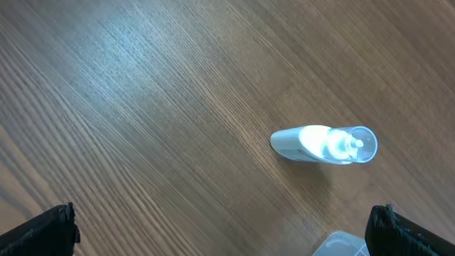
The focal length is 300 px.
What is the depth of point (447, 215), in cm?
40.9
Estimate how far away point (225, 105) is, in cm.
36.9
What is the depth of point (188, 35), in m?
0.372
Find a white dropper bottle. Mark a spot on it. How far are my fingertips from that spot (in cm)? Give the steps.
Where the fingertips would meet: at (220, 220), depth ≈ 9.5 cm
White dropper bottle: at (314, 142), depth ≈ 28.2 cm
Forward = object depth - fingertip depth = 28.2 - 9.5 = 18.7 cm
Right of the fingertips ≈ 8.5 cm
Down from the fingertips ≈ -0.7 cm
Total distance = √(forward² + right² + down²) = √(18.7² + 8.5² + (-0.7)²) = 20.6 cm
